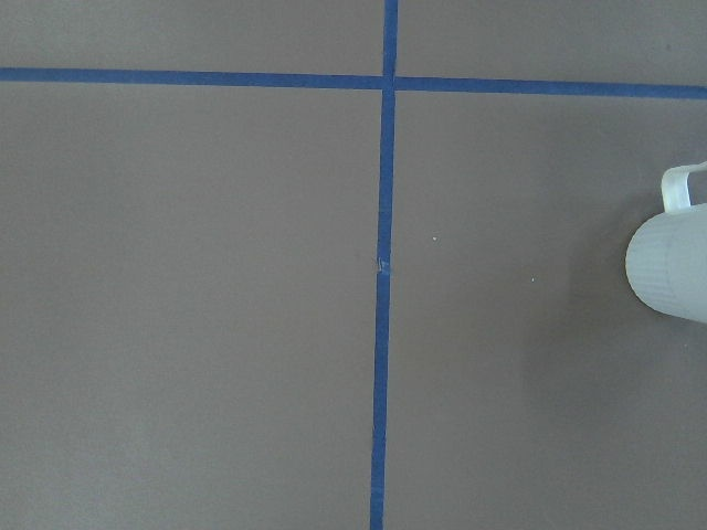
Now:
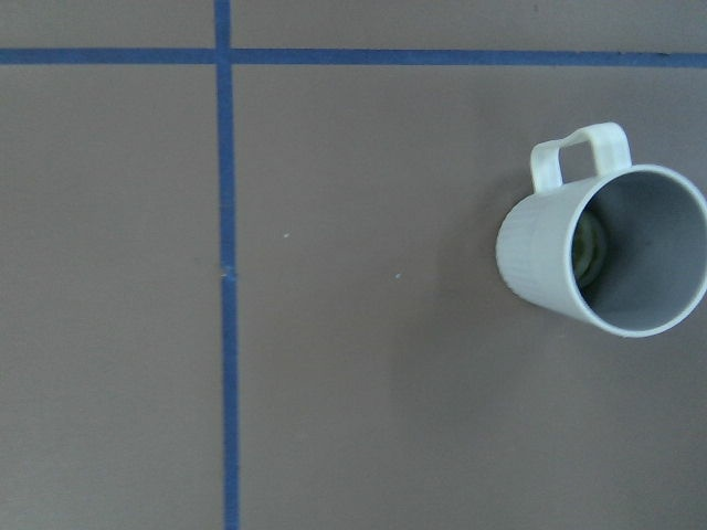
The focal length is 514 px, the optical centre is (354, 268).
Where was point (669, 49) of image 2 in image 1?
out of view
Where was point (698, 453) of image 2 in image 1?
out of view
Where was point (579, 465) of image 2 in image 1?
out of view
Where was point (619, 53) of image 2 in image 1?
out of view
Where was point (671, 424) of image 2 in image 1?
out of view
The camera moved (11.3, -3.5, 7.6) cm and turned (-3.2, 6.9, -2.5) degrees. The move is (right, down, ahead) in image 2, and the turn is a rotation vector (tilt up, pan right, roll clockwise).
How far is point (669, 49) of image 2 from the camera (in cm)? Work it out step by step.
Match in image 1: out of view, so can't triangulate
Depth by eye ≈ 32.8 cm
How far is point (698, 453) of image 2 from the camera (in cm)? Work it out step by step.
Match in image 1: out of view, so can't triangulate
Depth by eye ≈ 35.1 cm
